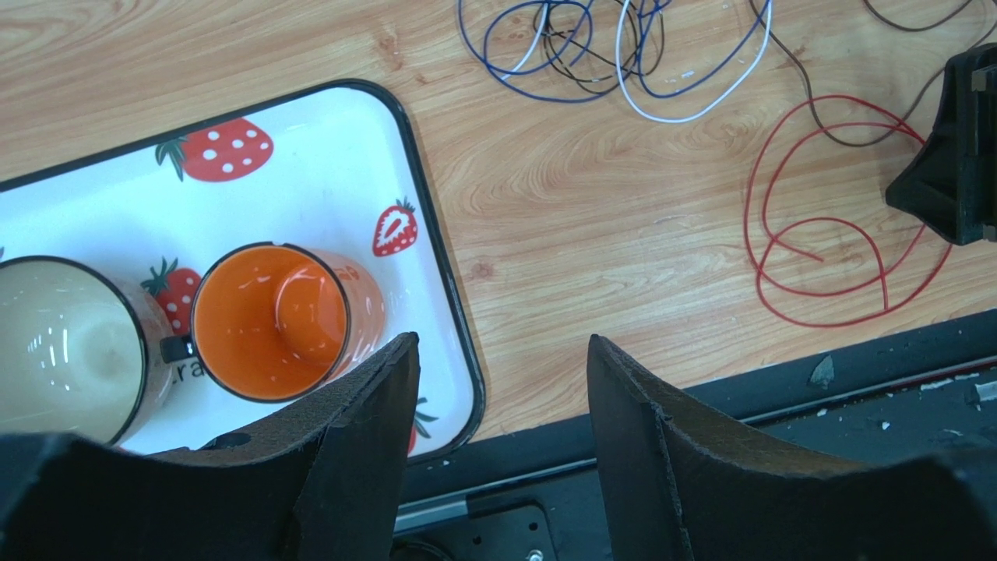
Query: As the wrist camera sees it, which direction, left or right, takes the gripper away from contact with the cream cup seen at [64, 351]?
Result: right
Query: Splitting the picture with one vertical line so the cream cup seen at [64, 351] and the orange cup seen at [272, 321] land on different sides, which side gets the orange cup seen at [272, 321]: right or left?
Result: right
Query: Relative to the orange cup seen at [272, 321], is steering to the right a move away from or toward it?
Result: away from
